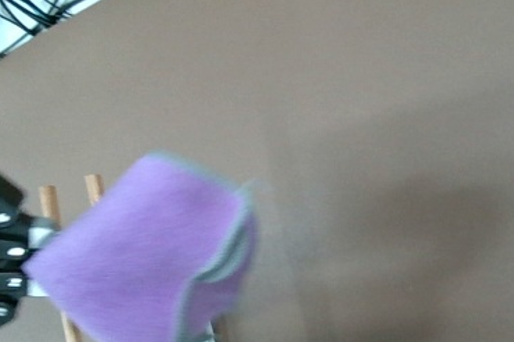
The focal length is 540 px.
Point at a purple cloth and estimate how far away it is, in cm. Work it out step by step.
Pixel: (153, 262)
Edges: (84, 330), (226, 185)
Span in the image = √((226 − 84)² + (330 − 185)²) = 203 px
True span ≈ 9.1 cm
Distance from the camera = focal length × true span / span in the image = 540 × 9.1 / 203 = 24.2 cm
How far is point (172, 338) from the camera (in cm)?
24.0
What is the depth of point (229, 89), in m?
0.58
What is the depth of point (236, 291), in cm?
26.2
